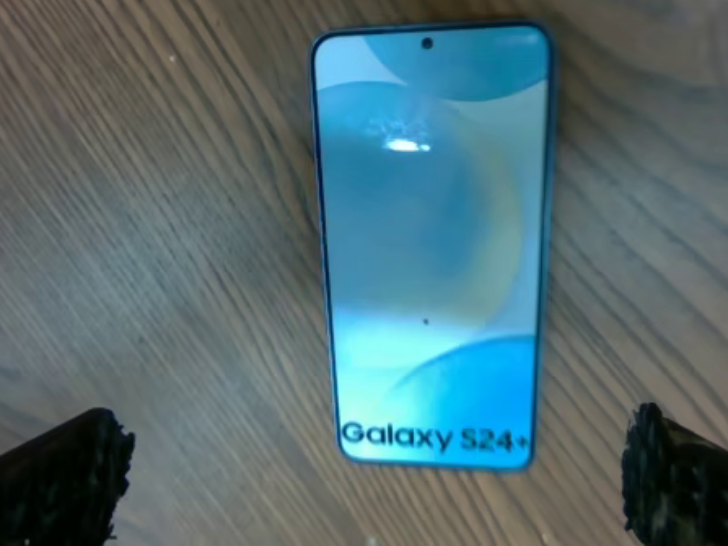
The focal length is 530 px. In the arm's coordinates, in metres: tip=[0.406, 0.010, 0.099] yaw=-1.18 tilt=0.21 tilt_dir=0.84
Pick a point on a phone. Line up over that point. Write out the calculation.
Phone: at (434, 92)
Going straight down, the gripper lands at: (405, 283)
Error right in the picture ≈ 0.008 m
Error up in the picture ≈ 0.063 m
Picture right, in the arm's axes = (cos(yaw), sin(yaw)) = (cos(-1.18), sin(-1.18)) = (0.381, -0.925)
Picture up, in the arm's axes = (-sin(yaw), cos(yaw)) = (0.925, 0.381)
Move = error right * picture right + error up * picture up = 0.008 * (0.381, -0.925) + 0.063 * (0.925, 0.381) = (0.061, 0.017) m
Goal = tip + move = (0.406, 0.010) + (0.061, 0.017) = (0.467, 0.027) m
Distance to move = sqrt(0.061^2 + 0.017^2) = 0.063 m
Lined up already (within 0.02 m)? 0.063 >= 0.02, so no
